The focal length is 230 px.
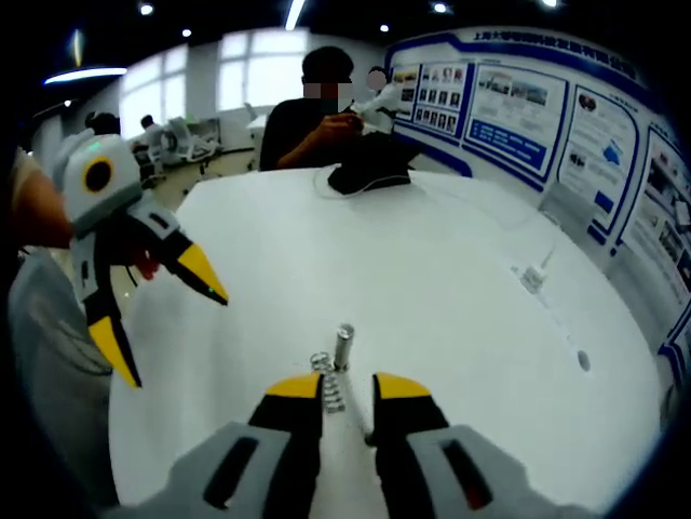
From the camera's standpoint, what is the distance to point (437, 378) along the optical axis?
7.12 inches

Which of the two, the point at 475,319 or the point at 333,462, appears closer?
the point at 333,462

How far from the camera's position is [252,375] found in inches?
6.57

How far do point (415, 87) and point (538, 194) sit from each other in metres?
2.583

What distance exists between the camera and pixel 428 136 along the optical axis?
9.035 feet

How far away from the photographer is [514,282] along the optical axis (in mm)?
299

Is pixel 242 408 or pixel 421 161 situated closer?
pixel 242 408

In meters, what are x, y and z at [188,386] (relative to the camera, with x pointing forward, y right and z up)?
(0.143, -0.142, -0.105)

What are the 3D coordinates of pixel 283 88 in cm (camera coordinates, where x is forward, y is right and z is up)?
(312.9, -122.5, 334.1)

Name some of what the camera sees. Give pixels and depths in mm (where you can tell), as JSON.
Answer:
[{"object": "spring", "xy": [325, 378]}, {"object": "pin", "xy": [343, 348], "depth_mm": 156}]

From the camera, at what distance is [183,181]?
2659 mm

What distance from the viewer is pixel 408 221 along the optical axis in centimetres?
39.9

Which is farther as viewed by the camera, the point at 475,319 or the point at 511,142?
the point at 511,142

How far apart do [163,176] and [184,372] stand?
4518 millimetres

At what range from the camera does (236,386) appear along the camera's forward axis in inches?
6.15

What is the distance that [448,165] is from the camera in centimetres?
254.2

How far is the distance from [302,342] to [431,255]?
226 mm

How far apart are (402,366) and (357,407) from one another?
57 mm
